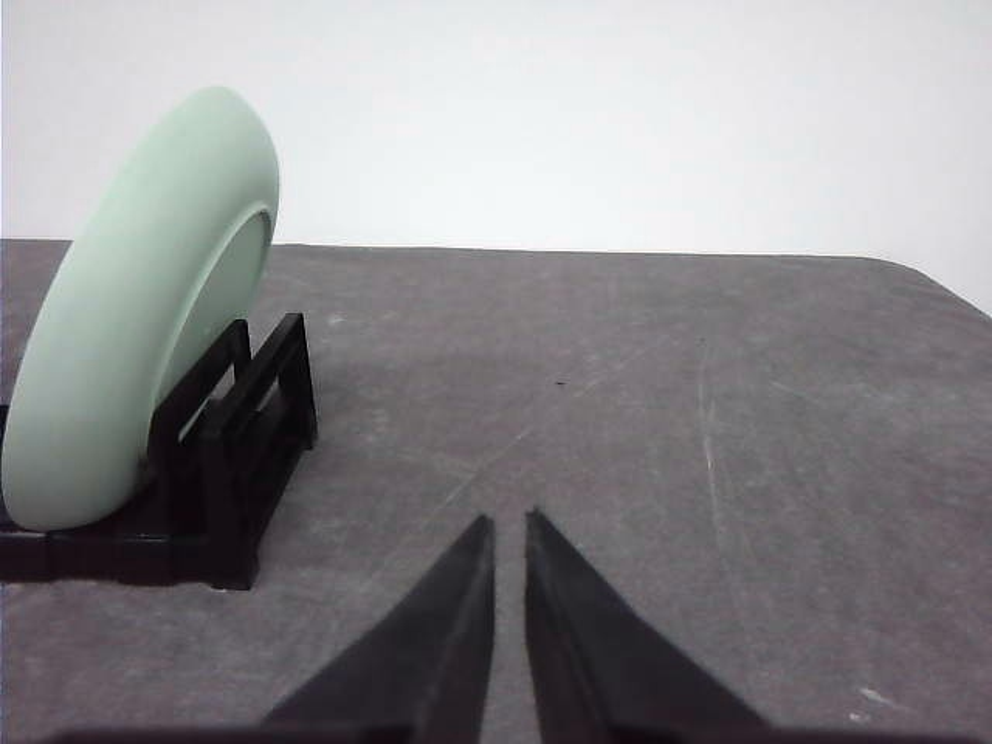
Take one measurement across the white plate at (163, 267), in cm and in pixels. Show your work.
Actual size ≈ 17.2 cm
Edges: (10, 513), (258, 120)
Size in pixels = √((258 − 10)² + (513 − 120)²) = 465 px
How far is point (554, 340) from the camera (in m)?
0.527
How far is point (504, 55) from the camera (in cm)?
64.1
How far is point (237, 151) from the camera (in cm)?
26.3
